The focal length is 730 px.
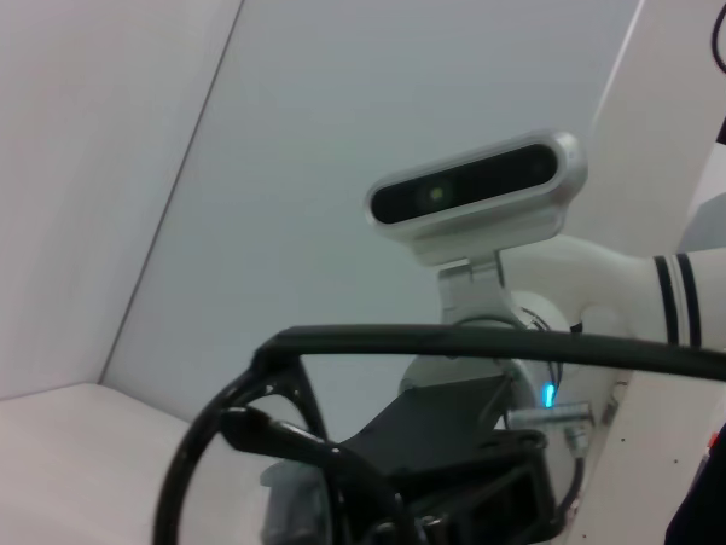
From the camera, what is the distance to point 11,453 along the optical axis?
0.540 m

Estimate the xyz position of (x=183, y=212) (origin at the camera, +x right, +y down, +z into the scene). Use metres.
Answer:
(-0.191, -0.064, 0.780)

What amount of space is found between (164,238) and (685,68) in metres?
1.350

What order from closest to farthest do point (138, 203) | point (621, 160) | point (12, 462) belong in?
point (12, 462), point (138, 203), point (621, 160)

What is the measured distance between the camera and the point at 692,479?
5.370ft

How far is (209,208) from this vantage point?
2.545 feet

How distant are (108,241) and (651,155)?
1.340m

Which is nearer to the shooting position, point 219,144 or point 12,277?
point 12,277

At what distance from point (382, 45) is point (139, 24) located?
249 millimetres

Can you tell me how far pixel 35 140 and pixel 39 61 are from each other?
0.196ft

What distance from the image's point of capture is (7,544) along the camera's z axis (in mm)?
424

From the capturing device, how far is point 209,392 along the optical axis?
2.526ft

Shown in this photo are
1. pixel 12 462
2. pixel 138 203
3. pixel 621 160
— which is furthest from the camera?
pixel 621 160

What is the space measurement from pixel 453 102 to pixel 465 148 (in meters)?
0.048

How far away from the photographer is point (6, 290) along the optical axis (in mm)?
578

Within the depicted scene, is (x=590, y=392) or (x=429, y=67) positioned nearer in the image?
(x=429, y=67)

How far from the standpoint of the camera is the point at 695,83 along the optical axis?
1666 millimetres

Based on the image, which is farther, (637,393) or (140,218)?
(637,393)

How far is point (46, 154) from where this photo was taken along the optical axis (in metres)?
0.560

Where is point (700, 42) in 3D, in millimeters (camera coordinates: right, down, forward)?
(743, -508, 1659)

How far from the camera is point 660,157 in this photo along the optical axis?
66.00 inches

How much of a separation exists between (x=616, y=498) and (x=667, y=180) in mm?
727

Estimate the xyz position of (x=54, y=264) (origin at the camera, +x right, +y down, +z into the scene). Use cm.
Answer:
(-26.3, -0.7, 62.7)
